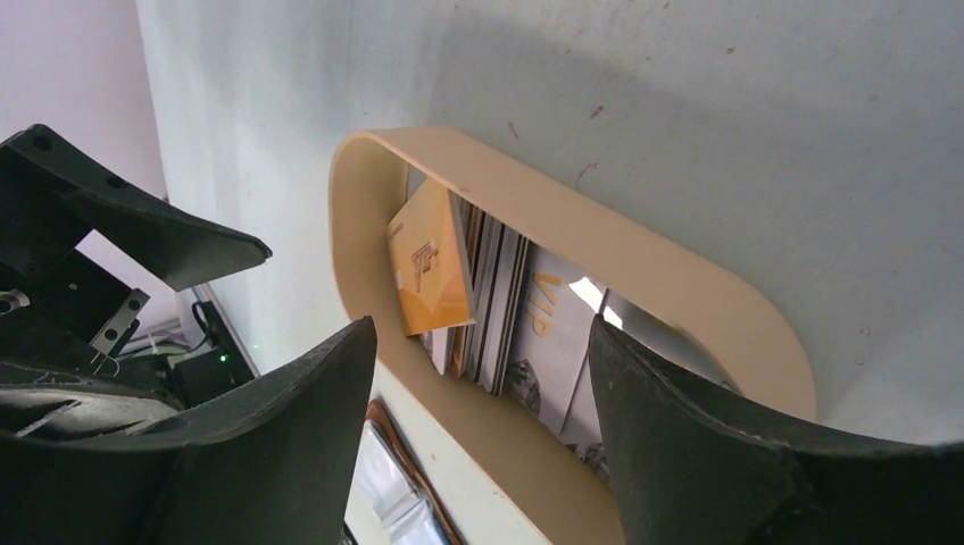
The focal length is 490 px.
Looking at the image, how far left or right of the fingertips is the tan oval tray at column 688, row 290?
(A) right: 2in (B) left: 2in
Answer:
(A)
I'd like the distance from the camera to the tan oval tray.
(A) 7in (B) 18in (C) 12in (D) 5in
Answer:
(D)
